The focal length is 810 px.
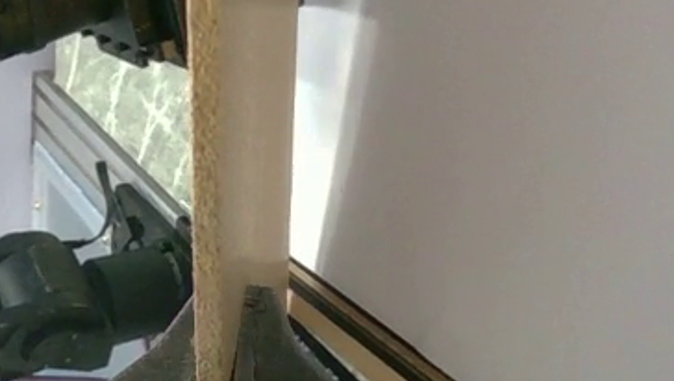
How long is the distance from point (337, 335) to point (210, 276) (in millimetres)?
342

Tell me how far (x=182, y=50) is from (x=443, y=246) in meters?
0.150

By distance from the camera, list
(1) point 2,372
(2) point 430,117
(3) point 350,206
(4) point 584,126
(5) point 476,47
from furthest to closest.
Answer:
(1) point 2,372 > (3) point 350,206 > (2) point 430,117 > (5) point 476,47 > (4) point 584,126

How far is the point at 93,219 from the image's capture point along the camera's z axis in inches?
26.74

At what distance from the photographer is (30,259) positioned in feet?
1.594

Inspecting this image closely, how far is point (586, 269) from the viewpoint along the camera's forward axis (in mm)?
317

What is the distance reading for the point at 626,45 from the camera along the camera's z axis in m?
0.293

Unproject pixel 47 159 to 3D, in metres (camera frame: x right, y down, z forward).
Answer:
(-0.278, -0.029, 0.749)

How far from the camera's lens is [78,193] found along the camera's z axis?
0.699 meters

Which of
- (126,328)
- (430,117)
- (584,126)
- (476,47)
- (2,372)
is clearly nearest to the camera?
(584,126)

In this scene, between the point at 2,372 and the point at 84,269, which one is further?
the point at 84,269

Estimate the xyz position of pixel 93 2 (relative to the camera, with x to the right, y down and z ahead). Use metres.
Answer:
(-0.106, -0.082, 0.343)

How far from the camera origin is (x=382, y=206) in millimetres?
403

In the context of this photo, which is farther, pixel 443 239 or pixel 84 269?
pixel 84 269

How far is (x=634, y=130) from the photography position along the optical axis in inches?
11.60

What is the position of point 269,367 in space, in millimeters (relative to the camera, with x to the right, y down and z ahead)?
(-9, 22, 101)

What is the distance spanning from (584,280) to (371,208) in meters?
0.123

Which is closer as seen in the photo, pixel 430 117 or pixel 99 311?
pixel 430 117

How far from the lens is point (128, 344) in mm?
564

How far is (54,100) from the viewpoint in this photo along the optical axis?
722mm

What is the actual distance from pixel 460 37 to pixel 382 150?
0.239ft

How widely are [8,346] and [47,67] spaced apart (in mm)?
355
